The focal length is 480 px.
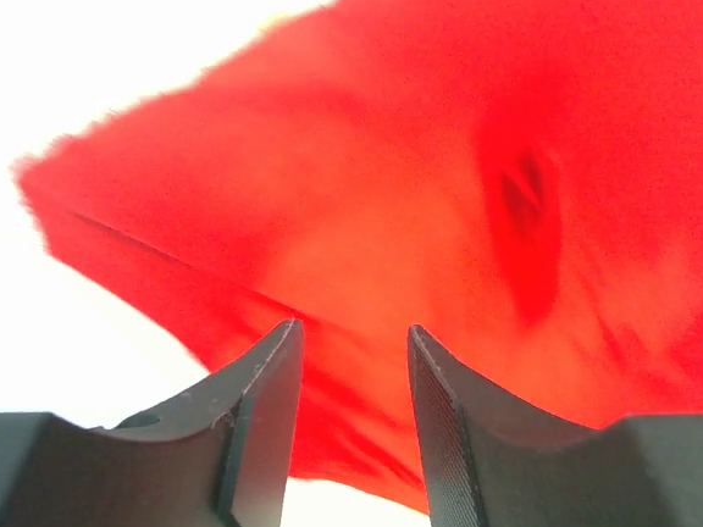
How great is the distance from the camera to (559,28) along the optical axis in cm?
24.7

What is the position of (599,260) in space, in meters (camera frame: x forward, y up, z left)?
(0.284, 0.002, -0.149)

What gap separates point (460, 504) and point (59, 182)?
0.21 meters

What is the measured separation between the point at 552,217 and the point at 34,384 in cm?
28.1

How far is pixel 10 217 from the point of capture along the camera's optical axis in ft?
0.69

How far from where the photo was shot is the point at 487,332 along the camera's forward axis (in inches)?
10.87

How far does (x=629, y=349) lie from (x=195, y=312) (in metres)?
0.27

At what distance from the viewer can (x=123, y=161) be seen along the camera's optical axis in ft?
0.70

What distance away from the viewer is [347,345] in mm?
256

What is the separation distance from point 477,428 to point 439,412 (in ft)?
0.06

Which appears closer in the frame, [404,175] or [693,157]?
[404,175]

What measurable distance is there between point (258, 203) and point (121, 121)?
0.07m

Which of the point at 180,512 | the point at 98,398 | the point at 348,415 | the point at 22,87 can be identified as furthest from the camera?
the point at 348,415

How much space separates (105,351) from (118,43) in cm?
14.0

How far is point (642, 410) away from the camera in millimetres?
316

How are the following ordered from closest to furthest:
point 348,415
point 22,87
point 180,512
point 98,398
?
point 180,512
point 22,87
point 98,398
point 348,415

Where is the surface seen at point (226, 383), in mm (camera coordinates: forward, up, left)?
(93, -23, 24)

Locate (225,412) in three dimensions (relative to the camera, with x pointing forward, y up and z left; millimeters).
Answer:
(78, -24, 21)

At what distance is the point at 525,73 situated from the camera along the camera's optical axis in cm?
24.7

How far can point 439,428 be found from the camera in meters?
0.09

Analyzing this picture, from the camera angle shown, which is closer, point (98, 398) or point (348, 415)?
point (98, 398)

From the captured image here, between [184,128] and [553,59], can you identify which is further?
[553,59]

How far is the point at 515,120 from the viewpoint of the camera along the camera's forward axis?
252mm
